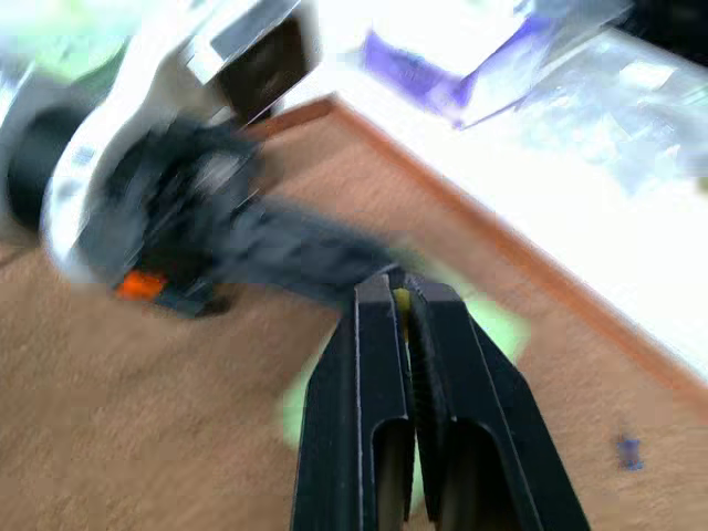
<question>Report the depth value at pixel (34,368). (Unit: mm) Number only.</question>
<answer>185</answer>
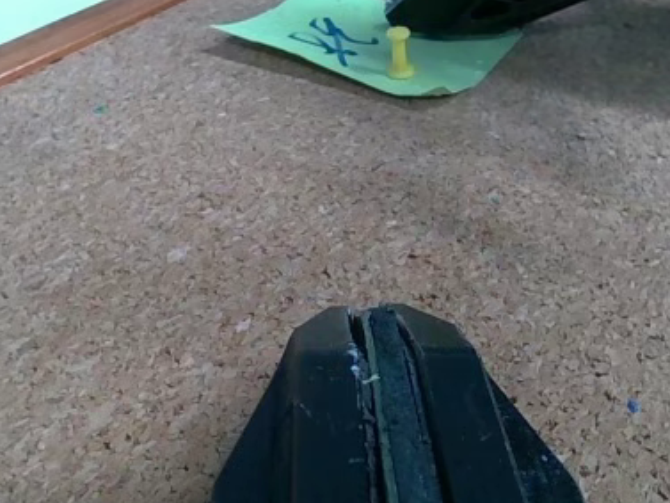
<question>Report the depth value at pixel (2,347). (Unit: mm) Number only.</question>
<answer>122</answer>
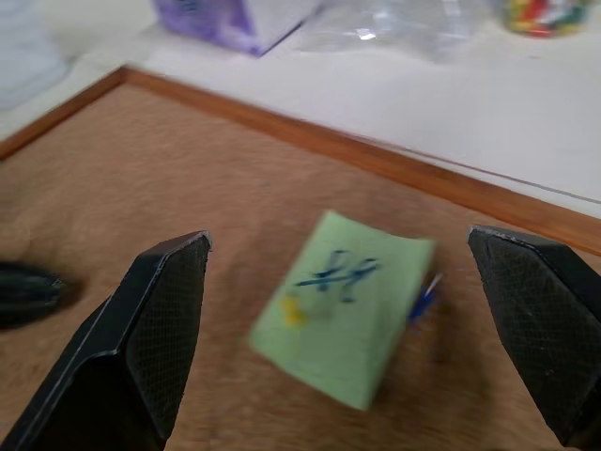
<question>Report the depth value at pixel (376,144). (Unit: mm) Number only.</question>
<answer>229</answer>
